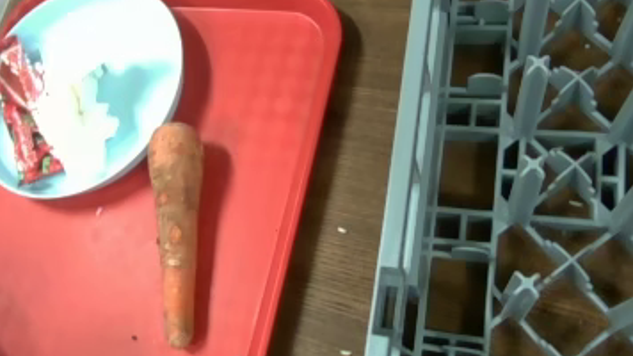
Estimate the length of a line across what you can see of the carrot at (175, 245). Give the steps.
Actual span ≈ 14.1 cm
Edges: (175, 123), (175, 346)
Span in pixels = 346 − 123 = 223 px
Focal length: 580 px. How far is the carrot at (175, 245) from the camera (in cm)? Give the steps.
Depth = focal length × actual span / span in pixels = 580 × 14.1 / 223 = 36.7 cm
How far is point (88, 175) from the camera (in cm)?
42.1
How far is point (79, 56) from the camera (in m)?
0.470
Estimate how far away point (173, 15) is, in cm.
45.7
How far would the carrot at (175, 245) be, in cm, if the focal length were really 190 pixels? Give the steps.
Depth = focal length × actual span / span in pixels = 190 × 14.1 / 223 = 12.0 cm
